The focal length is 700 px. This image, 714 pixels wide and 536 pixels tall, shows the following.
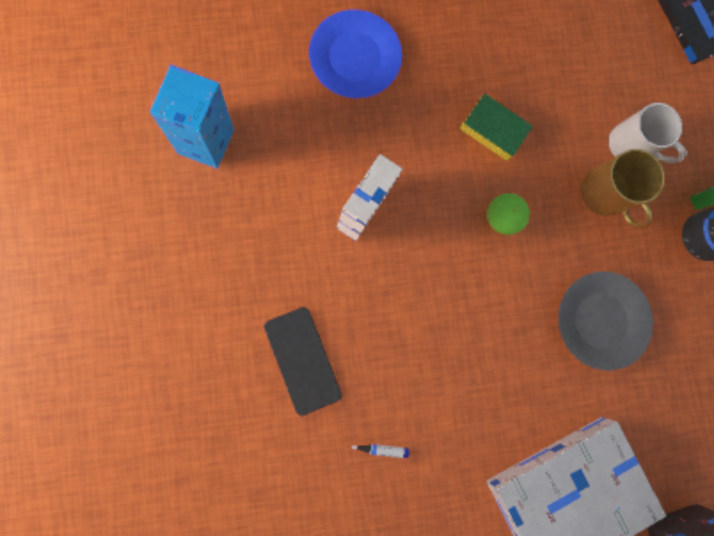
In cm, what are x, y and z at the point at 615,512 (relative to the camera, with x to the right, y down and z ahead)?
(38.5, 36.2, 104.9)

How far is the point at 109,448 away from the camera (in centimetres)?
105.8

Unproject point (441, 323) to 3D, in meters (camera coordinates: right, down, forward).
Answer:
(0.135, 0.088, 1.116)

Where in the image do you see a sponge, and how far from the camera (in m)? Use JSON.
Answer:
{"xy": [496, 126], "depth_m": 1.119}

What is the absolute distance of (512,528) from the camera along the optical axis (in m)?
1.068

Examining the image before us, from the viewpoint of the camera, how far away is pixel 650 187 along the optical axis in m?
1.084

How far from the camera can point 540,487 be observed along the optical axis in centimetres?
104.4

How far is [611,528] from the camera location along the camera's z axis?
1.047 meters

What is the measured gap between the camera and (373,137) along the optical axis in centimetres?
113.7

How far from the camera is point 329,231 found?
3.661 feet

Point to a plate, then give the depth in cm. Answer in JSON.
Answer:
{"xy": [356, 54], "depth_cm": 114.4}

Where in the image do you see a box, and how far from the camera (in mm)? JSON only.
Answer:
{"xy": [368, 197], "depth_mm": 944}

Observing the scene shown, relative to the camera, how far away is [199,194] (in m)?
1.105
